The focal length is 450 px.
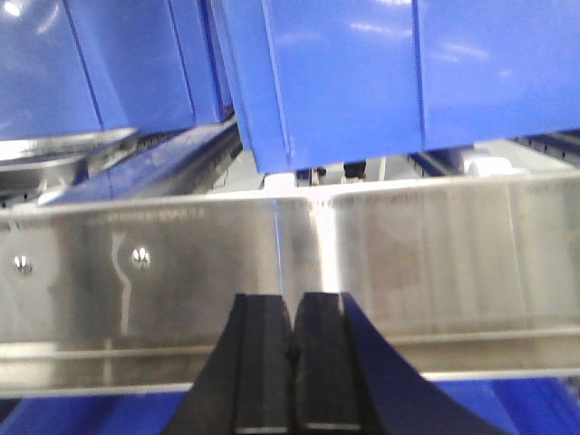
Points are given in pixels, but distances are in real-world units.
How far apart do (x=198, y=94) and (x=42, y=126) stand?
190mm

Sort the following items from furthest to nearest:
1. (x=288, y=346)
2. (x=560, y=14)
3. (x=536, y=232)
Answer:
(x=560, y=14)
(x=536, y=232)
(x=288, y=346)

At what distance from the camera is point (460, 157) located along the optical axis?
33.2 centimetres

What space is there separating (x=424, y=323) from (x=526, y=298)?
0.049m

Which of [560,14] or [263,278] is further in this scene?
[560,14]

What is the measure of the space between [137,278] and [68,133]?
391 millimetres

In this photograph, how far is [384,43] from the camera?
0.955 ft

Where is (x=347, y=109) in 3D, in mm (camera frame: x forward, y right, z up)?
(305, 39, 63)

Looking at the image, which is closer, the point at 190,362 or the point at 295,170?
the point at 190,362

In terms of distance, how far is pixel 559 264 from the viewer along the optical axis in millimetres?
213

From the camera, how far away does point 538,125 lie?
31.6 cm

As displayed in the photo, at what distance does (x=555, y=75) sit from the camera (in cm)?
30.6

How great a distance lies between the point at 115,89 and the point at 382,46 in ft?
1.173

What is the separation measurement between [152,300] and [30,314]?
0.065 meters

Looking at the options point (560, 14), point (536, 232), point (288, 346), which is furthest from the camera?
point (560, 14)

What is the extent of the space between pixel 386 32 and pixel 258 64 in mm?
85

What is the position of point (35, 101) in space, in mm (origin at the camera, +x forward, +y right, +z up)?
(535, -299, 120)

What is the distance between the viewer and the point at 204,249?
21.3 centimetres

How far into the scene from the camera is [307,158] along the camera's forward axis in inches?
12.51

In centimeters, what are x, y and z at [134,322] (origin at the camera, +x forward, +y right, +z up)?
(22.3, -7.6, -5.9)

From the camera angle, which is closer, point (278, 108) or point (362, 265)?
point (362, 265)

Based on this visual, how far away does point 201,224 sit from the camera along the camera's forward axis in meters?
0.210

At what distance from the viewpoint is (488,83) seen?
30.6cm
